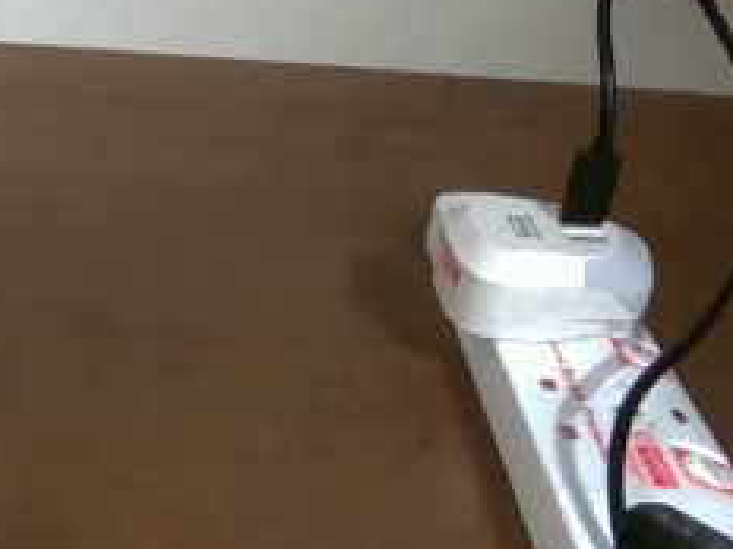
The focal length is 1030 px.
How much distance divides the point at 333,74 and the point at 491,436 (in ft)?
1.005

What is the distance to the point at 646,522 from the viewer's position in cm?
9.9

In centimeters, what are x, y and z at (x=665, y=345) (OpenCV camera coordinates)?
(11.5, 2.7, 45.1)

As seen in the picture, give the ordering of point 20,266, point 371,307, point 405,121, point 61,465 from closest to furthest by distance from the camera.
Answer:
point 61,465
point 20,266
point 371,307
point 405,121

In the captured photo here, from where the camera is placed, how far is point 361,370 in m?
0.397

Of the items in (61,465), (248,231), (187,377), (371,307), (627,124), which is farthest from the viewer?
(627,124)

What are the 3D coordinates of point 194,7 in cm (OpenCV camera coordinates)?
(-10.1, -15.9, 59.6)

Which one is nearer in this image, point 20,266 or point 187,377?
point 187,377

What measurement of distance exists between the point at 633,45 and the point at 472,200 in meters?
0.318

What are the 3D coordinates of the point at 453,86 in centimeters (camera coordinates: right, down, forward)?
(5.0, -11.3, 63.5)

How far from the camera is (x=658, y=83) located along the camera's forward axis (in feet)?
2.244

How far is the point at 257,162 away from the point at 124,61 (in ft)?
0.438

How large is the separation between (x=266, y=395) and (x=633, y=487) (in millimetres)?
119

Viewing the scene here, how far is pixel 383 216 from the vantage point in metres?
0.494

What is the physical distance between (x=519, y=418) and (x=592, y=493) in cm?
3.5

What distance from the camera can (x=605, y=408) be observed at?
0.361m

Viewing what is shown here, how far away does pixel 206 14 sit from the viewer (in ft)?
1.970

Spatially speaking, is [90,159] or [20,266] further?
[90,159]

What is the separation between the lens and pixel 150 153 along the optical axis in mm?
503

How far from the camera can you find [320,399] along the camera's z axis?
0.378 meters

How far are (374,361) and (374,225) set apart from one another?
10.1 cm

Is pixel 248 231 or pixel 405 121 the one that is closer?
pixel 248 231

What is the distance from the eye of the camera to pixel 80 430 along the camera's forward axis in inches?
13.38
